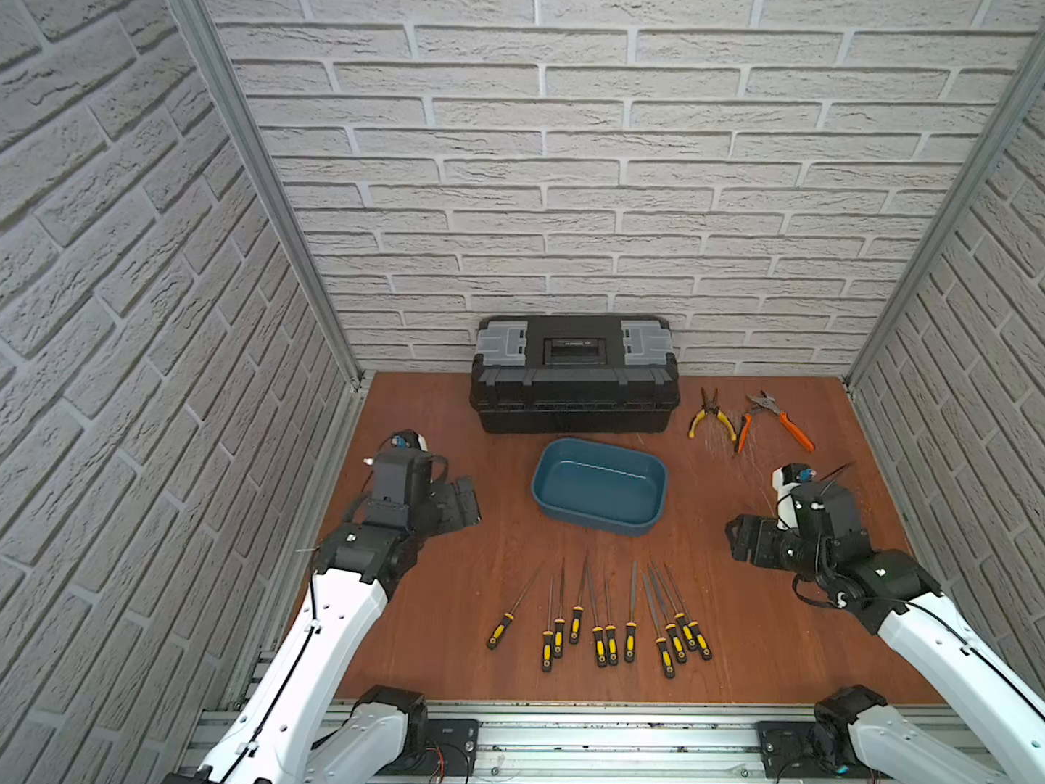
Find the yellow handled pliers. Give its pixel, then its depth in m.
(705, 409), 1.161 m
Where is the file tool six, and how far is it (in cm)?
(610, 658), 82.3 cm
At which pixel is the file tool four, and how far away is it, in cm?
(579, 608), 88.1 cm
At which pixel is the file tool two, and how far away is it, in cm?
(548, 636), 85.0 cm
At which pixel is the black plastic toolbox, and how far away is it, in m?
(531, 373), 0.995 m
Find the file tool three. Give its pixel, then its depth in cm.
(559, 623), 86.9 cm
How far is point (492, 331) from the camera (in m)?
1.067
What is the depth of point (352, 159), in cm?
88.8
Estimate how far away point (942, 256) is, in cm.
98.0
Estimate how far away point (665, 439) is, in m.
1.116
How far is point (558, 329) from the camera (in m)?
1.075
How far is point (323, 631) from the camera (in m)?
0.465
